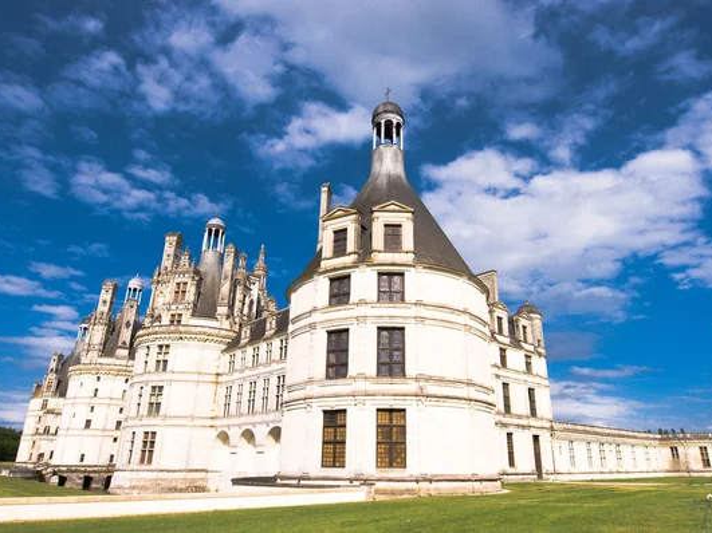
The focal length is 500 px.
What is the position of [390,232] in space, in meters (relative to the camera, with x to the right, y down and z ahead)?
(1.95, -1.89, 27.76)

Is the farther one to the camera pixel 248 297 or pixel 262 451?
pixel 248 297

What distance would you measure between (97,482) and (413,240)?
5240 centimetres

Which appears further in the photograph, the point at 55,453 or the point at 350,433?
the point at 55,453

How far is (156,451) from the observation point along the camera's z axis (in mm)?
46391

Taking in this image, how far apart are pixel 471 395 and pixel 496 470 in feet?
15.5

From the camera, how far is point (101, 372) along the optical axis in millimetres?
61989

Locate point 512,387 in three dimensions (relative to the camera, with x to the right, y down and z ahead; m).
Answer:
(13.78, 10.66, 43.52)

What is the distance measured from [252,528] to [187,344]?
4050cm

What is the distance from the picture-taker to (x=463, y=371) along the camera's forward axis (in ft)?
86.1

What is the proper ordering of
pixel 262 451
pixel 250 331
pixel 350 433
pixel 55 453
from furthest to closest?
pixel 55 453 → pixel 250 331 → pixel 262 451 → pixel 350 433

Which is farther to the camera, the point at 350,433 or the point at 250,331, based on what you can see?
the point at 250,331

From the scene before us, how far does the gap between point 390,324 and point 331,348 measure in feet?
11.4

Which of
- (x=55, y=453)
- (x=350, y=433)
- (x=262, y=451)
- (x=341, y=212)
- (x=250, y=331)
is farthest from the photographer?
(x=55, y=453)

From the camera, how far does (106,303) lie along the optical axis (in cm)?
6613

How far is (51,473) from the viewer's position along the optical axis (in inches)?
2309

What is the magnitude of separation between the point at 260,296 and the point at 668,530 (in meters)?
56.3

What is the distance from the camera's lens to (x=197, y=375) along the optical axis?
4895 cm

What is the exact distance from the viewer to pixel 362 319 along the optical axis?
25.8m

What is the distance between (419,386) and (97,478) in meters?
51.0

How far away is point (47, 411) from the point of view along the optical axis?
77179 mm

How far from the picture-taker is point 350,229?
2793cm

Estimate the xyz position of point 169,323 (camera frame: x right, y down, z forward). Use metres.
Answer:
(-18.45, 5.66, 50.34)
